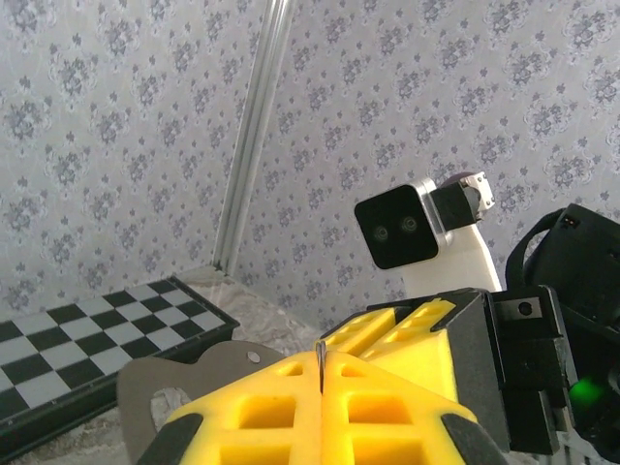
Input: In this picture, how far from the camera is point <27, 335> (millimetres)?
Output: 484 millimetres.
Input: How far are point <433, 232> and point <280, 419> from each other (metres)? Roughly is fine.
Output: 0.14 metres.
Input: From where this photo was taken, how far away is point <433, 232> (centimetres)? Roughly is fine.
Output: 19 centimetres.
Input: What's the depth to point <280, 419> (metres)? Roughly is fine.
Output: 0.07 metres.
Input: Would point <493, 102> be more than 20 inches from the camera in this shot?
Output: Yes.
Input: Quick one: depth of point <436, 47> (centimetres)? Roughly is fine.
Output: 65 centimetres.
